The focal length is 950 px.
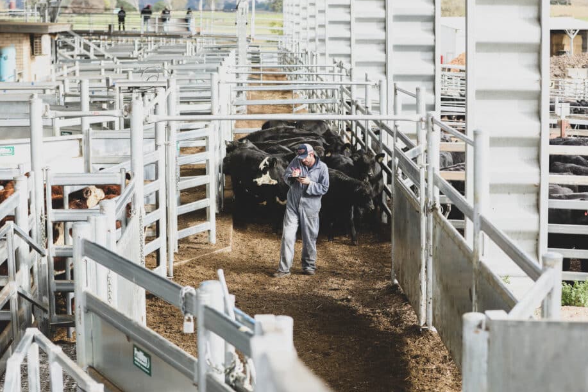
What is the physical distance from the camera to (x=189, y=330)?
4.09 metres

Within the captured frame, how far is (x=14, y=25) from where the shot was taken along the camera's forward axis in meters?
27.0

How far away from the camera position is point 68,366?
14.7ft

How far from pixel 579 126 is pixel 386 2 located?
33.6ft

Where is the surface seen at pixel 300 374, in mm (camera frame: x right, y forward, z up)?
(13, 1948, -364)

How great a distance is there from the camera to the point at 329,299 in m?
9.92

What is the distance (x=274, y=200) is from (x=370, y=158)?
1507 millimetres

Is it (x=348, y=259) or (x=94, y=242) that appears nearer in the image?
(x=94, y=242)

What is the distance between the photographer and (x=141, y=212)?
7836 millimetres

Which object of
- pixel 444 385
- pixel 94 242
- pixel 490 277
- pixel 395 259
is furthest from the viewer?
pixel 395 259

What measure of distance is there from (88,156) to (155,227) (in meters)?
1.18

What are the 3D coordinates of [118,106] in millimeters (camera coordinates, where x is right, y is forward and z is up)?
(-2920, 15792, 1481)

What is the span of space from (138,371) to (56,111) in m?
7.90

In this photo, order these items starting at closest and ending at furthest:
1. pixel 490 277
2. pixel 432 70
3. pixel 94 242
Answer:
pixel 94 242 → pixel 490 277 → pixel 432 70

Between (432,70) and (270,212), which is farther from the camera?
(432,70)

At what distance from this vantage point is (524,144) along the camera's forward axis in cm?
865

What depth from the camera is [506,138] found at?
861 cm

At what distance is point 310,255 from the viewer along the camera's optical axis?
436 inches

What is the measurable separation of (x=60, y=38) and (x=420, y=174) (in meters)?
34.3

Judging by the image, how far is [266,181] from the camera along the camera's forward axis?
13.4 metres

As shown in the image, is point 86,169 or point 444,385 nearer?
point 444,385

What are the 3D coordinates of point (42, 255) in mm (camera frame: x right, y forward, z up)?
(-2153, 8121, -504)

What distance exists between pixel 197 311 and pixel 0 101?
544 inches
